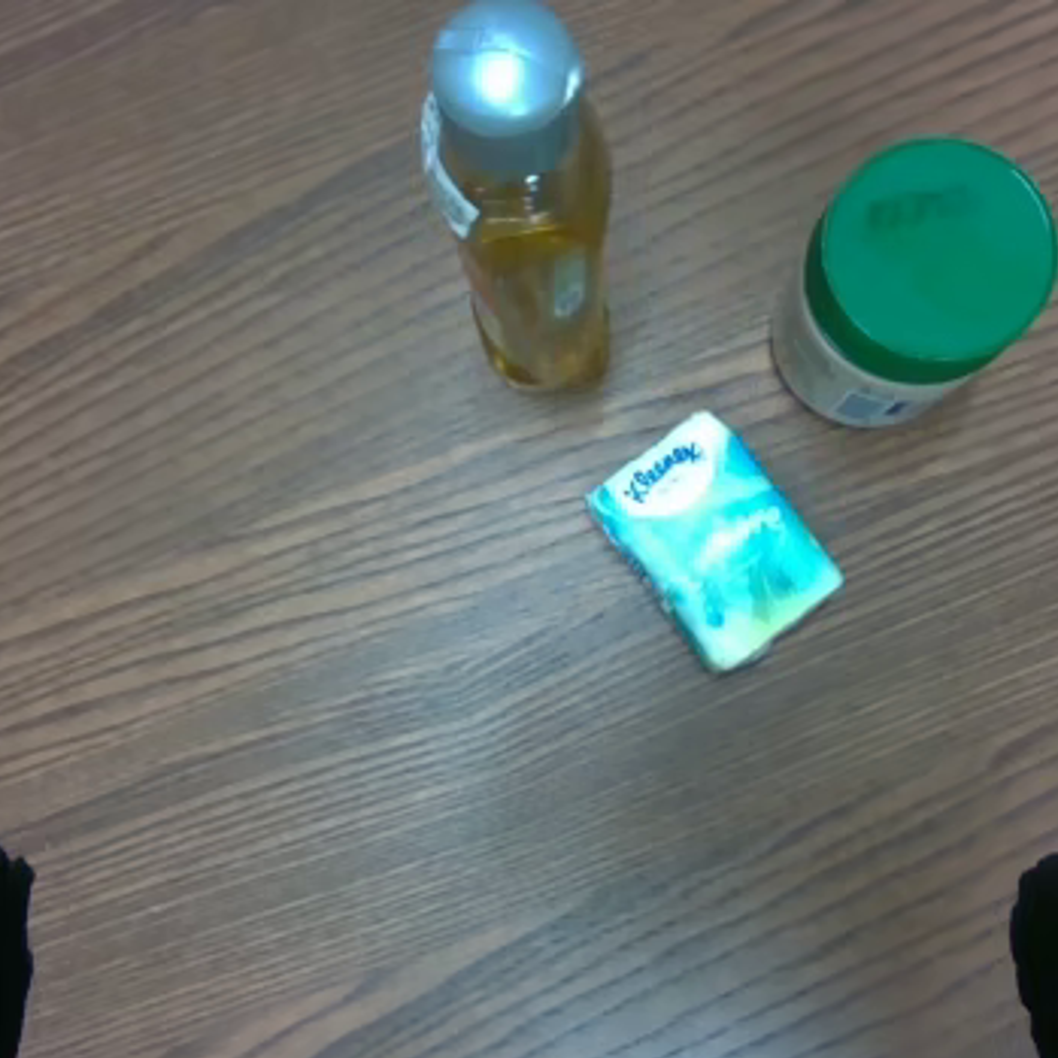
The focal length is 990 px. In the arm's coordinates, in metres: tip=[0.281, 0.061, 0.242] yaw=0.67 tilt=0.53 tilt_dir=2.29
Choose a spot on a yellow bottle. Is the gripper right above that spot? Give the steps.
Yellow bottle: pixel (510, 131)
Where the gripper would land: (571, 718)
Offset right in the picture ≈ -0.011 m
Offset up in the picture ≈ 0.130 m
Picture right, in the arm's axes = (cos(yaw), sin(yaw)) = (cos(0.67), sin(0.67)) = (0.784, 0.621)
Picture up, in the arm's axes = (-sin(yaw), cos(yaw)) = (-0.621, 0.784)
Move = offset right × picture right + offset up × picture up = -0.011 × (0.784, 0.621) + 0.130 × (-0.621, 0.784) = (-0.089, 0.095) m
New position = tip + move = (0.281, 0.061) + (-0.089, 0.095) = (0.192, 0.156) m
Distance to move = √((-0.089)² + 0.095²) = 0.130 m
Lined up (within 0.02 m)? 0.130 ≥ 0.02, so no
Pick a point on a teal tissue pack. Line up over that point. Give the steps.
Teal tissue pack: pixel (698, 519)
Where the gripper would land: (571, 718)
Offset right in the picture ≈ 0.042 m
Offset up in the picture ≈ 0.065 m
Picture right, in the arm's axes = (cos(yaw), sin(yaw)) = (cos(0.67), sin(0.67)) = (0.784, 0.621)
Picture up, in the arm's axes = (-sin(yaw), cos(yaw)) = (-0.621, 0.784)
Move = offset right × picture right + offset up × picture up = 0.042 × (0.784, 0.621) + 0.065 × (-0.621, 0.784) = (-0.007, 0.077) m
New position = tip + move = (0.281, 0.061) + (-0.007, 0.077) = (0.274, 0.138) m
Distance to move = √((-0.007)² + 0.077²) = 0.077 m
Lined up before the move (within 0.02 m)? 0.077 ≥ 0.02, so no
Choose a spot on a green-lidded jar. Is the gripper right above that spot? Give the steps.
Green-lidded jar: pixel (923, 286)
Where the gripper would land: (571, 718)
Offset right in the picture ≈ 0.097 m
Offset up in the picture ≈ 0.123 m
Picture right, in the arm's axes = (cos(yaw), sin(yaw)) = (cos(0.67), sin(0.67)) = (0.784, 0.621)
Picture up, in the arm's axes = (-sin(yaw), cos(yaw)) = (-0.621, 0.784)
Move = offset right × picture right + offset up × picture up = 0.097 × (0.784, 0.621) + 0.123 × (-0.621, 0.784) = (0.000, 0.157) m
New position = tip + move = (0.281, 0.061) + (0.000, 0.157) = (0.281, 0.218) m
Distance to move = √(0.000² + 0.157²) = 0.157 m
Lined up (within 0.02 m)? 0.157 ≥ 0.02, so no
